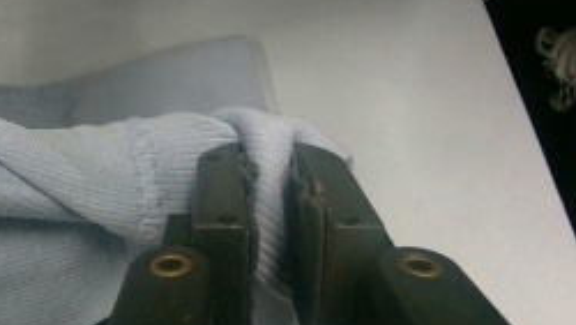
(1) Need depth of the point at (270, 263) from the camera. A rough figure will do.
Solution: Depth: 100 mm.
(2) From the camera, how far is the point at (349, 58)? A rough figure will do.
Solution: Approximately 208 mm.
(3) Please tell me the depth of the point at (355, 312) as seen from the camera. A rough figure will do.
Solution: Its depth is about 81 mm.
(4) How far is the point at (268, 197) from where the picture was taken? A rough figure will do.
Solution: Estimated at 106 mm.
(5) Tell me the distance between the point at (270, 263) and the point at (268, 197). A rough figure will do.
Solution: I'd say 14 mm.
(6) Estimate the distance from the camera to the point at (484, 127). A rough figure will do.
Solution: Estimated at 200 mm.
